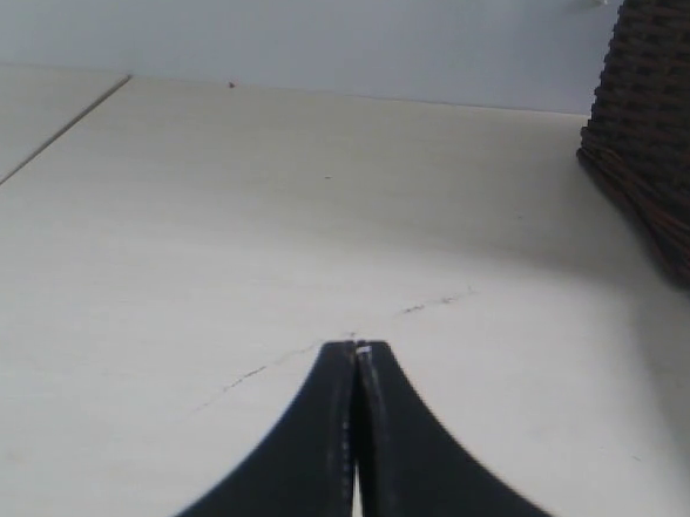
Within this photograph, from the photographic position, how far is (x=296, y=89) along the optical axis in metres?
0.676

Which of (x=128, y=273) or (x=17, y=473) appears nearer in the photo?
(x=17, y=473)

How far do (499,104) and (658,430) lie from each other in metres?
0.430

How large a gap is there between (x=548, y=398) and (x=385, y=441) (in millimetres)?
275

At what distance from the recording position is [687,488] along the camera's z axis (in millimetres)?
286

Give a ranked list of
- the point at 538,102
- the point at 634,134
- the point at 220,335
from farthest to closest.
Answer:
the point at 538,102 → the point at 634,134 → the point at 220,335

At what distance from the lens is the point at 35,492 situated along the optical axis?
279mm

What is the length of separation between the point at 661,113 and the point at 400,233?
209 mm

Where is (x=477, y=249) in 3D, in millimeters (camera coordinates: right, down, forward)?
(100, -7, 437)

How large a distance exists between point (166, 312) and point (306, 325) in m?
0.091

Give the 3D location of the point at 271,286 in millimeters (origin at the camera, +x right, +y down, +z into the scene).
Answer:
(-50, 19, 397)

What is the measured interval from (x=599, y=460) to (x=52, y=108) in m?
0.601

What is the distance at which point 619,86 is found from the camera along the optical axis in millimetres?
474

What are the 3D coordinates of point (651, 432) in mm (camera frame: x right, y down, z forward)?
(162, 91, 312)

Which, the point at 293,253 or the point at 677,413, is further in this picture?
the point at 293,253

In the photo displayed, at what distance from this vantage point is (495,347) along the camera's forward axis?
35.7 cm

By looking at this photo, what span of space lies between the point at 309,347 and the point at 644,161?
299 millimetres

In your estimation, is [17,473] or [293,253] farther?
[293,253]

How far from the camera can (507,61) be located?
0.620m

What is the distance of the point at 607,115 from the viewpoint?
497 millimetres

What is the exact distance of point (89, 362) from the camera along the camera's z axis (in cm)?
34.1

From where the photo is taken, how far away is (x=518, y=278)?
1.346 ft

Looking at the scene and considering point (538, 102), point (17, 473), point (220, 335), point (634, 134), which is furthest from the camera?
point (538, 102)
